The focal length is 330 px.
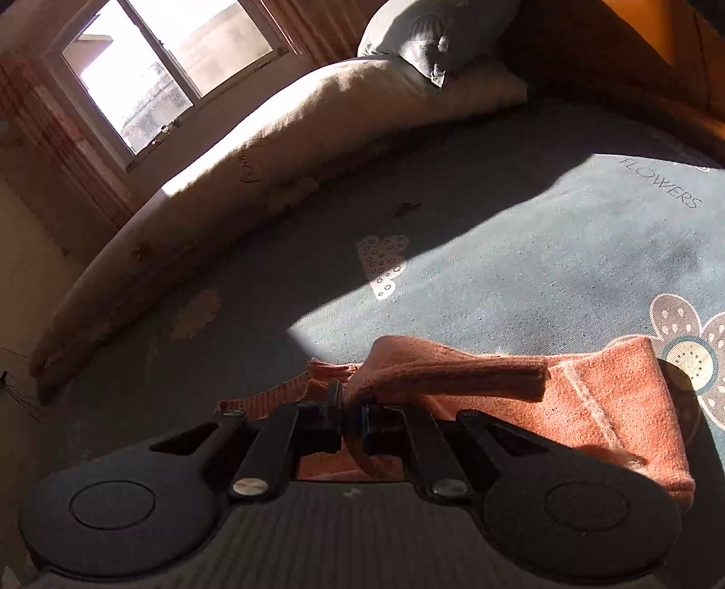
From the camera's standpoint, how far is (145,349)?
646 millimetres

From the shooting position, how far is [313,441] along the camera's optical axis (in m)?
0.09

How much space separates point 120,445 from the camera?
0.46 metres

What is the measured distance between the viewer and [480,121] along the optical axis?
1.870 ft

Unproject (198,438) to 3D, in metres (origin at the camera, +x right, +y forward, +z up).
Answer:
(-0.040, 0.079, -0.033)

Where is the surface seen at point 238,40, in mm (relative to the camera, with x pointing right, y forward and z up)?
(-728, 1584, 1778)

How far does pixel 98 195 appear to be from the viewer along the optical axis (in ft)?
6.03

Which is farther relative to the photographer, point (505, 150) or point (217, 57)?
point (217, 57)

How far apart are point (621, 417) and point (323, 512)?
23.4cm

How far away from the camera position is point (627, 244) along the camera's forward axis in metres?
0.25

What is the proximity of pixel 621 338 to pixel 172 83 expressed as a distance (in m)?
2.61

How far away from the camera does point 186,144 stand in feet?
6.24

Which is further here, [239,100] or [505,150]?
[239,100]

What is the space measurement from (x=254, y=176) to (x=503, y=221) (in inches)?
18.53

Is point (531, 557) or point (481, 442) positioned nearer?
point (531, 557)

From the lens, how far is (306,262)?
0.52 meters

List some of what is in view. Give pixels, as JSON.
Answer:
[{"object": "window", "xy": [172, 68]}, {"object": "sleeve", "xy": [483, 378]}]

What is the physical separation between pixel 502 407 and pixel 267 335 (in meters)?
0.32
